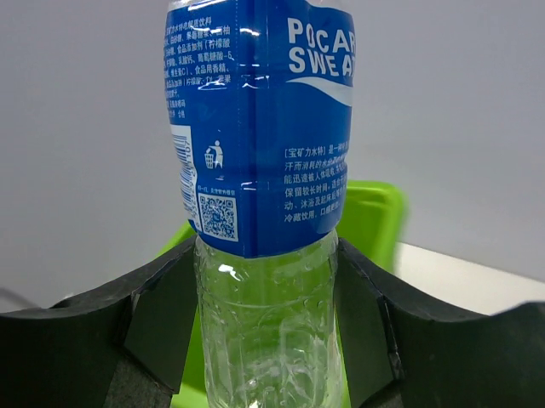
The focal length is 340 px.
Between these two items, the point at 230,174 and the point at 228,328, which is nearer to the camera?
the point at 230,174

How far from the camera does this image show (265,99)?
0.09 meters

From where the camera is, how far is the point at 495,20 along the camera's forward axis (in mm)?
418

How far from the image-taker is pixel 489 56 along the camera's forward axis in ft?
1.47

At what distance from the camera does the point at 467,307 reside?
0.63 m

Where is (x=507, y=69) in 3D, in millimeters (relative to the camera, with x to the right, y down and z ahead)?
(305, -178, 444)

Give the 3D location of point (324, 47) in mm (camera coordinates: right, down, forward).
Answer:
(12, -41, 87)

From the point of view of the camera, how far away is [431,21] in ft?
1.51

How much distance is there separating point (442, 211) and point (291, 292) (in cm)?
65.0

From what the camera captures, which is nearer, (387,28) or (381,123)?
(387,28)

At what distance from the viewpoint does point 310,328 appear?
118 millimetres

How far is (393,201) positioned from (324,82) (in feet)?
1.00

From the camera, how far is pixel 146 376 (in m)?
0.07

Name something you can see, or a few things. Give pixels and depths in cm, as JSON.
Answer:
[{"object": "bottle", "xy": [264, 169], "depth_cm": 9.1}, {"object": "bin", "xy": [375, 221], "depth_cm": 41.8}]

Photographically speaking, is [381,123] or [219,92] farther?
[381,123]

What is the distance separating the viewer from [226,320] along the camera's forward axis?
0.376 feet

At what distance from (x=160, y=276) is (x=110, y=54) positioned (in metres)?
0.62

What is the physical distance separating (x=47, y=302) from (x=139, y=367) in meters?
0.77
